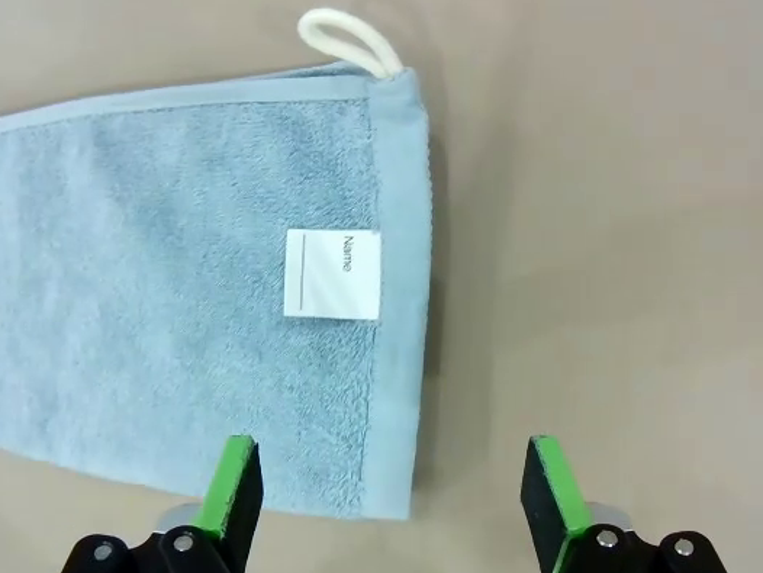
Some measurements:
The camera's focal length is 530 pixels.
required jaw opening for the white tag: 3.5cm.
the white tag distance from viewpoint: 18.7cm.
